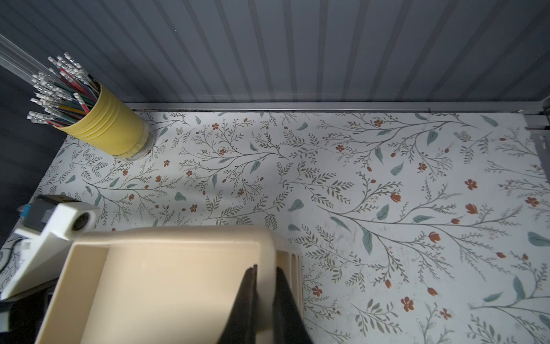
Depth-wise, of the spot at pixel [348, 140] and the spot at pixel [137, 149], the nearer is the spot at pixel [348, 140].
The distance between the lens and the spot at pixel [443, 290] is 27.8 centimetres.
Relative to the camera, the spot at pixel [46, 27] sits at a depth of 42.0 centimetres.
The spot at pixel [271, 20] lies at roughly 32.3 centimetres from the camera.
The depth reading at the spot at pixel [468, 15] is 27.1 centimetres.
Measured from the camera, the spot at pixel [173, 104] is 54.8 centimetres away.
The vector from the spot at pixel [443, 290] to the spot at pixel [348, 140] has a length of 26.4 centimetres.
